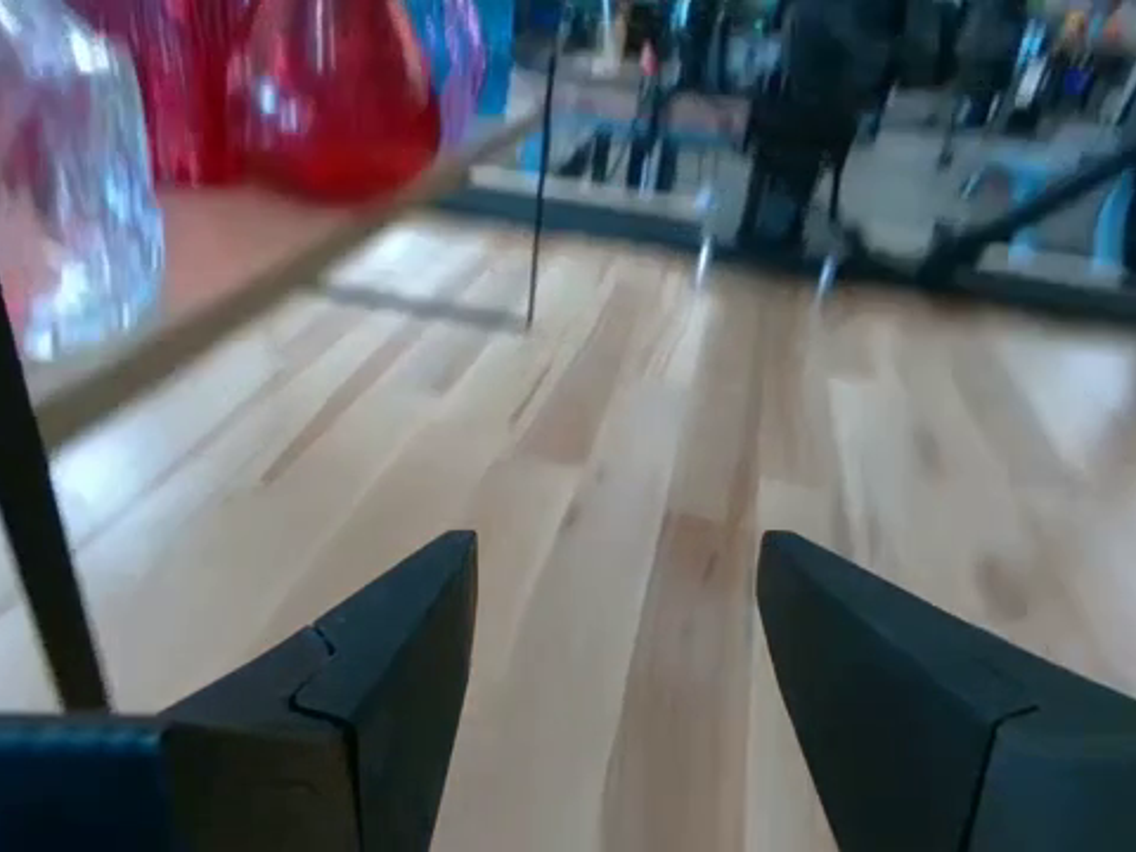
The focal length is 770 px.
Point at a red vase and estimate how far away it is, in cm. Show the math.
Position in the image: (330, 84)
Edge pixels: (230, 101), (434, 101)
Apparent size = 434 - 230 = 204 px
Real size ≈ 6.1 cm
Depth = focal length * real size / apparent size = 770 * 6.1 / 204 = 23.0 cm
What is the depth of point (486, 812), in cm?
22.8
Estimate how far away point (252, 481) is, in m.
0.355
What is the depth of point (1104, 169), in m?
0.597
